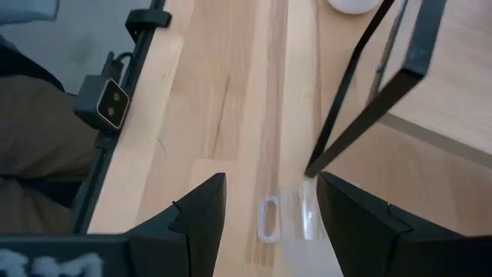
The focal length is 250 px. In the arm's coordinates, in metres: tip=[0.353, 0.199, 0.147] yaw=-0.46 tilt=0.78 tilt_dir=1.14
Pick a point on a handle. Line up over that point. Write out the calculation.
Handle: at (269, 239)
Going straight down, the gripper lands at: (262, 220)
Gap right in the picture ≈ 0.007 m
Gap up in the picture ≈ -0.018 m
Picture right, in the arm's axes = (cos(yaw), sin(yaw)) = (cos(-0.46), sin(-0.46)) = (0.896, -0.444)
Picture up, in the arm's axes = (-sin(yaw), cos(yaw)) = (0.444, 0.896)
Move = gap right × picture right + gap up × picture up = 0.007 × (0.896, -0.444) + (-0.018) × (0.444, 0.896) = (-0.002, -0.019) m
Goal = tip + move = (0.353, 0.199) + (-0.002, -0.019) = (0.351, 0.180) m
Distance to move = √((-0.002)² + (-0.019)²) = 0.019 m
Lined up before moving (within 0.02 m)? 0.019 < 0.02, so yes
